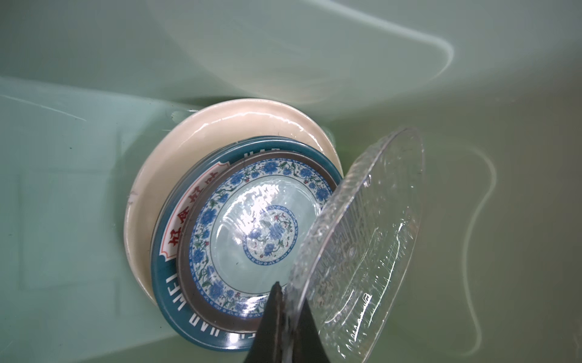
distance point (121, 143) and point (129, 25)
Use inches. Format: JSON
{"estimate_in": 4.1}

Please determine whether point (179, 29) is closer to the camera than point (159, 306). Format: JSON
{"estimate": true}

Depth of point (121, 143) from the viewer, in inches? Format: JSON
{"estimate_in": 6.5}

